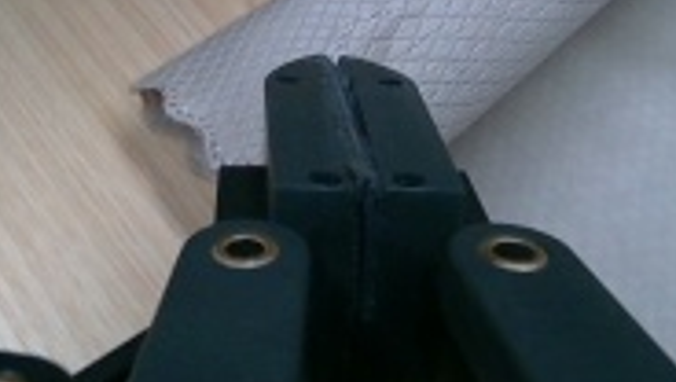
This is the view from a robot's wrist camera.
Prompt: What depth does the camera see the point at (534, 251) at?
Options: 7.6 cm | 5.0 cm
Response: 7.6 cm

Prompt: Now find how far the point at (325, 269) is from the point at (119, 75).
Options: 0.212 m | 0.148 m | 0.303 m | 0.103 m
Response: 0.103 m

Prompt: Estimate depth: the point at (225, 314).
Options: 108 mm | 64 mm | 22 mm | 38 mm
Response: 64 mm

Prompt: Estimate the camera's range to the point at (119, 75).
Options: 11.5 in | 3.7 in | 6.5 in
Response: 6.5 in

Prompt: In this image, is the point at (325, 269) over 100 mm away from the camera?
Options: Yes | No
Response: No

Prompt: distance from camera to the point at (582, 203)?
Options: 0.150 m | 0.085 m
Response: 0.150 m

